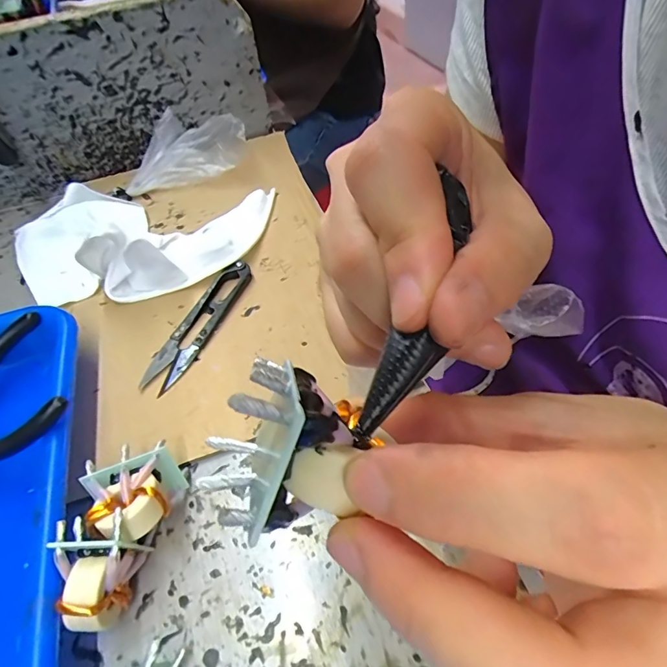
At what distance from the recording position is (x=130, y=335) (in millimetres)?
284

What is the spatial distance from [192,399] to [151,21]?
0.945 ft

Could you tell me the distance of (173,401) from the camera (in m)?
0.246

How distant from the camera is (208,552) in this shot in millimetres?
197

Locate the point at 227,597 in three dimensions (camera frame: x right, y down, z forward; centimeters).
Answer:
(-4.4, 11.1, 18.5)

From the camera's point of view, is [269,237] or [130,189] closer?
[269,237]

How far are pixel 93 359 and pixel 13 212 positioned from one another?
0.716ft

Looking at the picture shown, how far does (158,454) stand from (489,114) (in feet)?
0.802

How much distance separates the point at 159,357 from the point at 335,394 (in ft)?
0.359

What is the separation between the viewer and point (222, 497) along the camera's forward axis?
0.213 m

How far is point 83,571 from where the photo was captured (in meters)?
0.168

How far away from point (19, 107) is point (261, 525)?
1.230ft

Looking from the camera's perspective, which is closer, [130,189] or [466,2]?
[466,2]

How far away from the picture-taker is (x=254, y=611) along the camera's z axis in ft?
0.590

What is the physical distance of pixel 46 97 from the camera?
0.350 metres

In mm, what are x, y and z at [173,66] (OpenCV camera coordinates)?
(-130, -217, 358)

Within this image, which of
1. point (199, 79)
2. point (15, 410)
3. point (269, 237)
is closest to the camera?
point (15, 410)

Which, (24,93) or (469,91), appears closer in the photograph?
(469,91)

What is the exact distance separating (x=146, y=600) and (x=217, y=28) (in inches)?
15.25

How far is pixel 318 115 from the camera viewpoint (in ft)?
2.326

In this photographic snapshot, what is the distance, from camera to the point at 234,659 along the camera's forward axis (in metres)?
0.171

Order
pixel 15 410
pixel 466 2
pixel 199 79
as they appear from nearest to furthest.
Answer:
pixel 466 2
pixel 15 410
pixel 199 79

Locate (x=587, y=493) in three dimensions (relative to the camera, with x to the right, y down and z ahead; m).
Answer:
(0.036, 0.023, 0.062)
